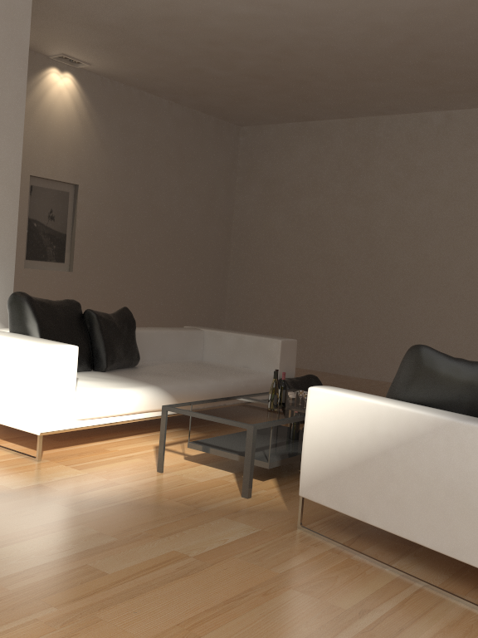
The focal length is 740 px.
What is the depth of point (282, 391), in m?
4.888
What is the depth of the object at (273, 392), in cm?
482.3
